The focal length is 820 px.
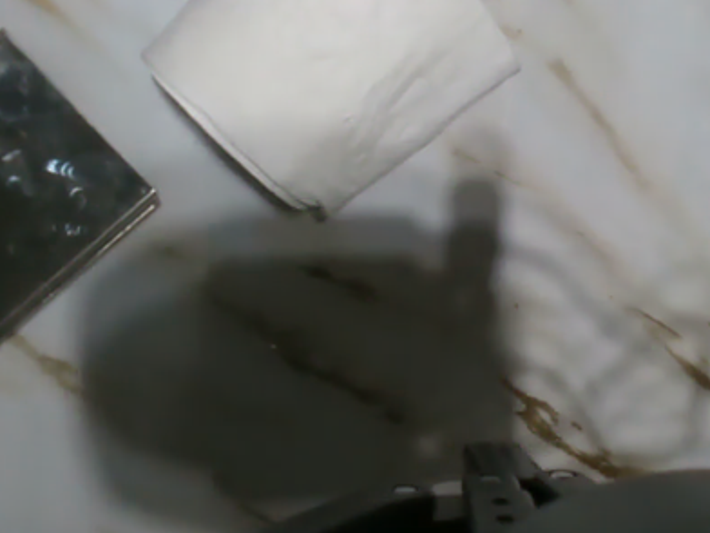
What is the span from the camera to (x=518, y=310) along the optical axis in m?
0.43

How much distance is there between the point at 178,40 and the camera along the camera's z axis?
0.31 meters

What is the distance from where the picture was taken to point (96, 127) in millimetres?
386

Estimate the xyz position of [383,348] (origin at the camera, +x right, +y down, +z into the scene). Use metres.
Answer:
(0.015, 0.043, 0.427)

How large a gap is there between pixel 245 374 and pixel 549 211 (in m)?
0.18

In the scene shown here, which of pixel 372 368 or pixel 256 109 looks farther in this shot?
pixel 372 368

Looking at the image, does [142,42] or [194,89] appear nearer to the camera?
[194,89]

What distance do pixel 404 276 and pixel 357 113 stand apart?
0.12m

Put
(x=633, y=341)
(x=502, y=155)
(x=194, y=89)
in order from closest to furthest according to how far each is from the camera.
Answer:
(x=194, y=89)
(x=502, y=155)
(x=633, y=341)

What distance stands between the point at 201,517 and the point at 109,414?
0.07m

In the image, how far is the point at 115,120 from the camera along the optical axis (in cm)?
38.7

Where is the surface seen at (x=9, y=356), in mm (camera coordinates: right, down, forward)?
(-170, 44, 406)

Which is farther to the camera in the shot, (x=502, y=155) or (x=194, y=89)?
(x=502, y=155)

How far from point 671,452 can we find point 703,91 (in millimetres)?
199

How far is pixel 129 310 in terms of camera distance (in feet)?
1.34

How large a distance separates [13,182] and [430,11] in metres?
0.21

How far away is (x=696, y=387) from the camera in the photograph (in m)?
0.45

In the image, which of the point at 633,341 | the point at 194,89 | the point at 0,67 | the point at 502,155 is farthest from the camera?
the point at 633,341

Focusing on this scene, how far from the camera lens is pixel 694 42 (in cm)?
41.1

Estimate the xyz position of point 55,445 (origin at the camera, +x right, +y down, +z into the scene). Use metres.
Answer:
(-0.153, 0.091, 0.418)

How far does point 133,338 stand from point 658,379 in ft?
0.93

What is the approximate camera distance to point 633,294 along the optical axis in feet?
1.43

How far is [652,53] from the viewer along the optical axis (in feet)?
1.34
